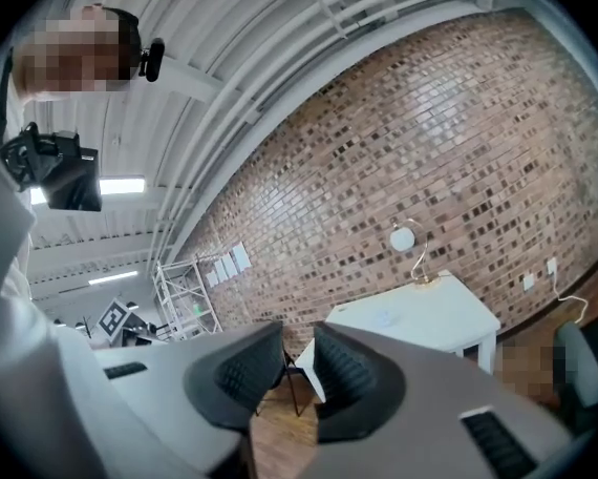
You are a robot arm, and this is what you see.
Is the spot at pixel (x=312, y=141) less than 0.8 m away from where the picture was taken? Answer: no
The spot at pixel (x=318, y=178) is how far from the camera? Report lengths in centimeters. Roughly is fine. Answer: Roughly 116 cm.
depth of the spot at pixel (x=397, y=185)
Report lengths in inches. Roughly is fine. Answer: I'd estimate 35 in.
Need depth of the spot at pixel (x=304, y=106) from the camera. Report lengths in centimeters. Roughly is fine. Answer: That's 114 cm.
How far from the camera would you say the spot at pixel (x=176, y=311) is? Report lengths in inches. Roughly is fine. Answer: Approximately 81 in.
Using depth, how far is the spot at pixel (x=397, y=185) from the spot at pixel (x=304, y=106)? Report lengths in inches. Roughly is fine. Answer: Close to 40 in.
